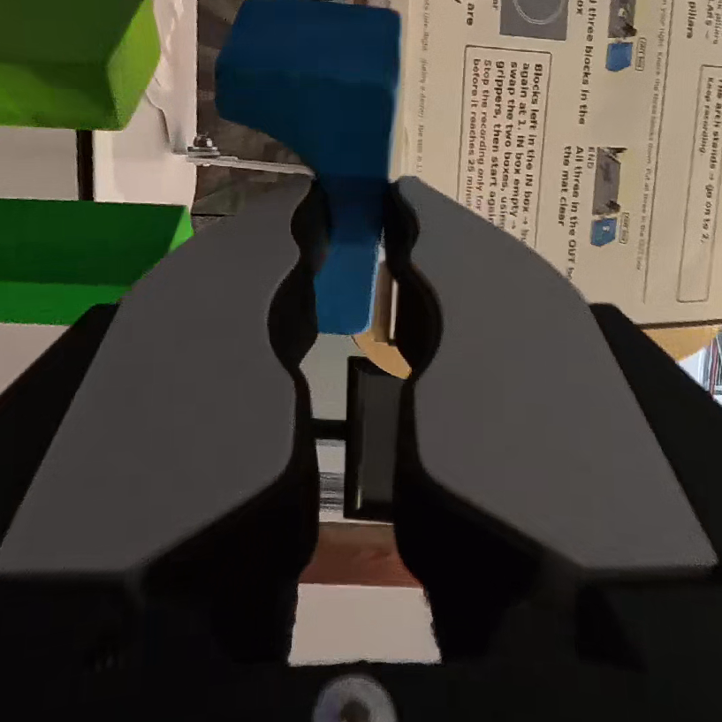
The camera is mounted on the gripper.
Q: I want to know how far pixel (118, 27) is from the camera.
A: roughly 123 mm
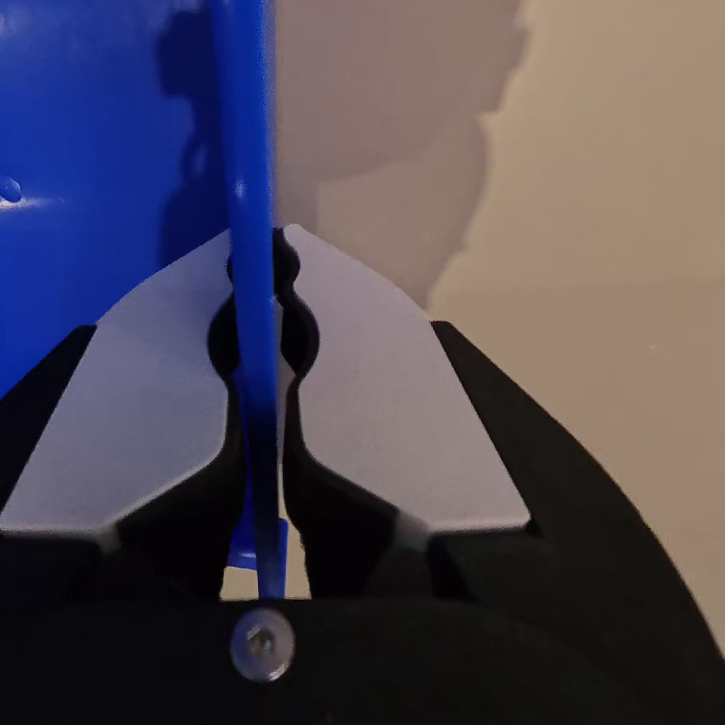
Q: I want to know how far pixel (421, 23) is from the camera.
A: roughly 131 mm
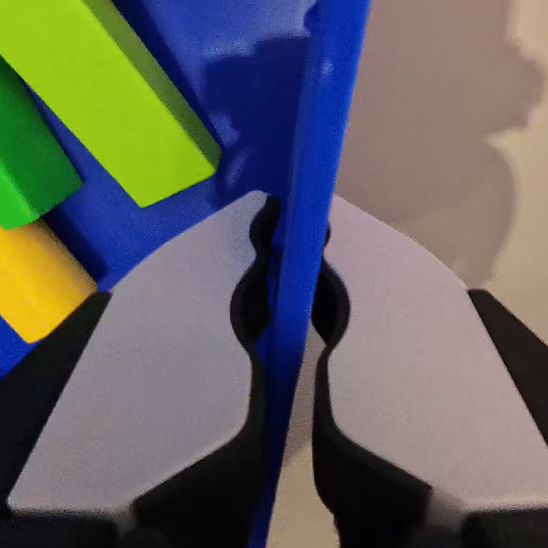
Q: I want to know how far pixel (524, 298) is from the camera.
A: roughly 188 mm
